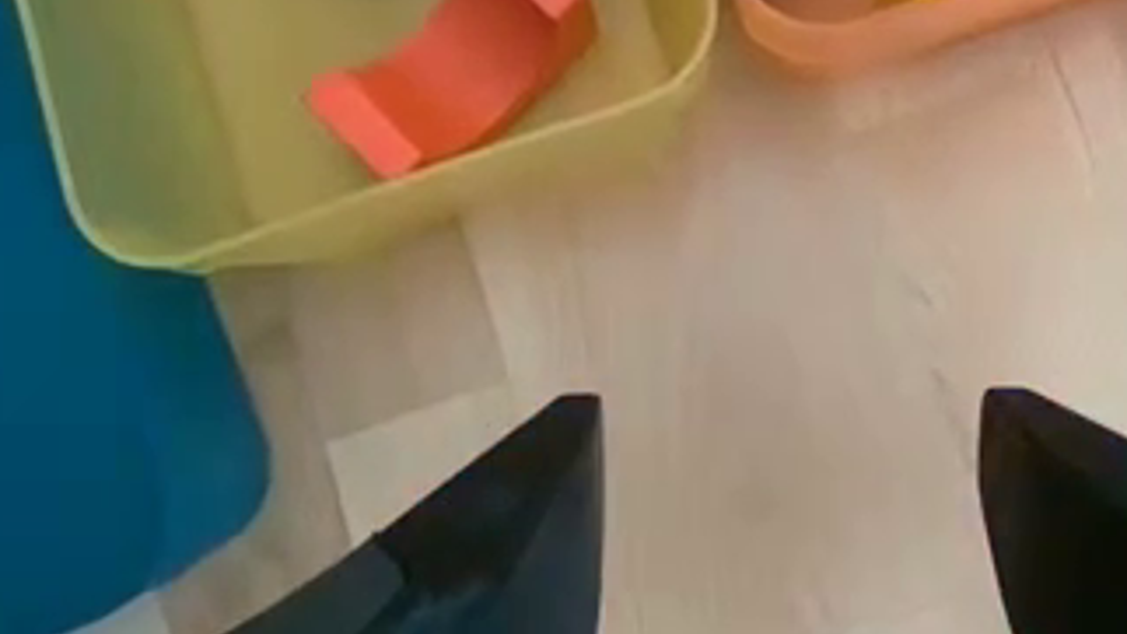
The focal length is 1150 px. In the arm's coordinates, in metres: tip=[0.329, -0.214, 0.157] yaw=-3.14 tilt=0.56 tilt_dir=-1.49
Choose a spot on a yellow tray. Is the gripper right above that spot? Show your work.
Yellow tray: pixel (187, 78)
Where the gripper would land: (753, 489)
Gap right in the picture ≈ -0.136 m
Gap up in the picture ≈ 0.097 m
Picture right, in the arm's axes = (cos(yaw), sin(yaw)) = (cos(-3.14), sin(-3.14)) = (-1.000, -0.002)
Picture up, in the arm's axes = (-sin(yaw), cos(yaw)) = (0.002, -1.000)
Move = gap right · picture right + gap up · picture up = -0.136 · (-1.000, -0.002) + 0.097 · (0.002, -1.000) = (0.136, -0.097) m
Target = tip + move = (0.329, -0.214) + (0.136, -0.097) = (0.465, -0.311) m
Distance to move = √(0.136² + (-0.097)²) = 0.167 m
Lined up (within 0.02 m)? 0.167 ≥ 0.02, so no
